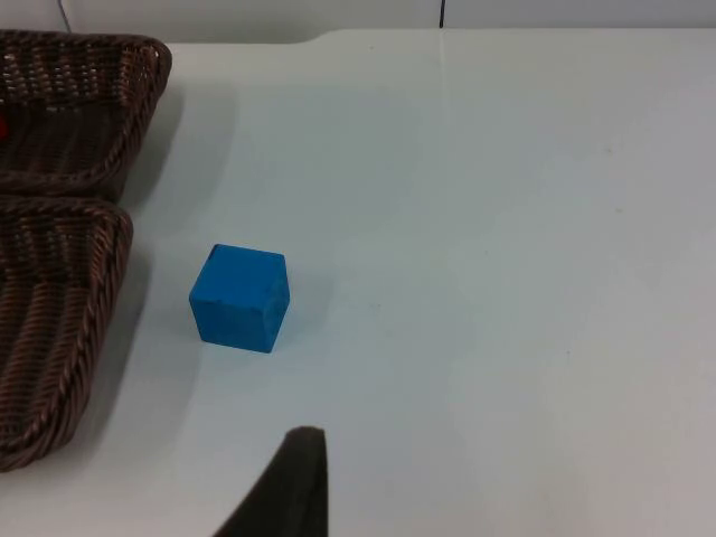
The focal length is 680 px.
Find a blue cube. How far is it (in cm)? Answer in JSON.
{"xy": [239, 297], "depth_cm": 43.6}
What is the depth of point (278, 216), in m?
0.55
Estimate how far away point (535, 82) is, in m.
0.67
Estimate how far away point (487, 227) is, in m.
0.54
